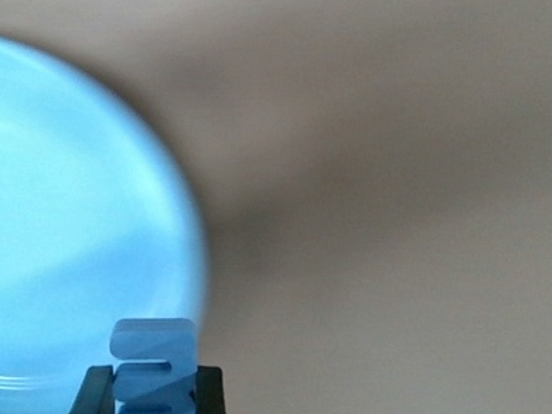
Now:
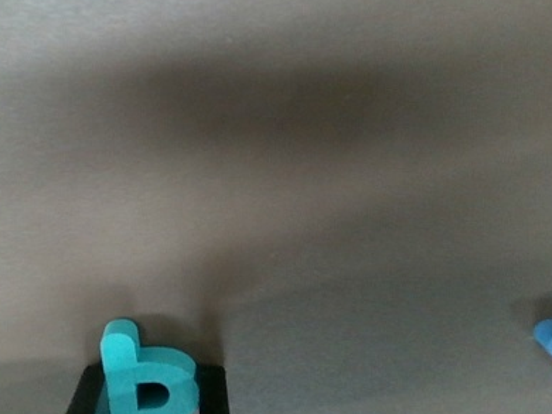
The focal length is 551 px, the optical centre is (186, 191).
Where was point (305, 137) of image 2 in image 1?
out of view
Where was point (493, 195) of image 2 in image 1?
out of view
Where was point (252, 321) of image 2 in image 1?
out of view
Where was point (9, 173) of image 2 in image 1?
out of view
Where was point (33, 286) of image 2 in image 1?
out of view
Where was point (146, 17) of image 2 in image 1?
out of view
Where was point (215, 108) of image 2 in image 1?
out of view
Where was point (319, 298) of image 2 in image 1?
out of view
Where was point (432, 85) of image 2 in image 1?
out of view
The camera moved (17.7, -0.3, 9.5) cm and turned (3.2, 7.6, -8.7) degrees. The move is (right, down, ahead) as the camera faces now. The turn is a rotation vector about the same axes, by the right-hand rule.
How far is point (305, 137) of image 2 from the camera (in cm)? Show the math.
Same point in image 1: out of view, so can't triangulate
Depth by eye: about 13.7 cm
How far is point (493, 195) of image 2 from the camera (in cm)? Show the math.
Same point in image 1: out of view, so can't triangulate
Depth by eye: about 14.2 cm
